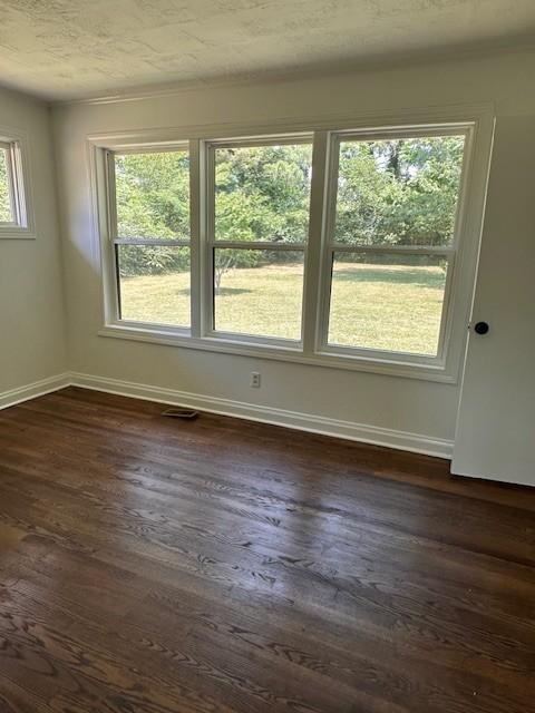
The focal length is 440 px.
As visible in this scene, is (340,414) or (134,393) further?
(134,393)

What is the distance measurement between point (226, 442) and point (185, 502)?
30.7 inches

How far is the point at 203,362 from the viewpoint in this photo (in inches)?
141

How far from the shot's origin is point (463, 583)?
184 cm

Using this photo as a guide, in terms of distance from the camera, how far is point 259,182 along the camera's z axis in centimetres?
317

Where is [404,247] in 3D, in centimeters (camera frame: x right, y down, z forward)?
(89, -71, 285)

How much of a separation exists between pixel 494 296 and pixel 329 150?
55.4 inches

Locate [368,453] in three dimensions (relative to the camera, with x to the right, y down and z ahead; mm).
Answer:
(690, 667, 2984)

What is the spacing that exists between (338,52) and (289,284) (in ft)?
4.71

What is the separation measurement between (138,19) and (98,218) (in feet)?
5.91

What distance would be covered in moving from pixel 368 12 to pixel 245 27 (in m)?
0.61

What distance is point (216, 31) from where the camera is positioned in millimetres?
2266

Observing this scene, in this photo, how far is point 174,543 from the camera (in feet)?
6.68

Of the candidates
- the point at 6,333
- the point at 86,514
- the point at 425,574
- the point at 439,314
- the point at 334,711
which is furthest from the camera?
the point at 6,333

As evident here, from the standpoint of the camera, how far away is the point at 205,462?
2795 millimetres

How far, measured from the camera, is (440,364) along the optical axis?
2891 mm

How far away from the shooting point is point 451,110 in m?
2.53

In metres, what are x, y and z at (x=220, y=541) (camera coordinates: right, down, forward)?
(-0.22, 0.87, 2.06)

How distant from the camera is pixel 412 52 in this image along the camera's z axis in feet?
8.12

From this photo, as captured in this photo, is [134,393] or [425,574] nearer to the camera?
[425,574]

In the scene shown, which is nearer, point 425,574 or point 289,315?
point 425,574

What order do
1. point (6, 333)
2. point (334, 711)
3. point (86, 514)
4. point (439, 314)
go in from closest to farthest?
point (334, 711) → point (86, 514) → point (439, 314) → point (6, 333)

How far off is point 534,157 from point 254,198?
176cm
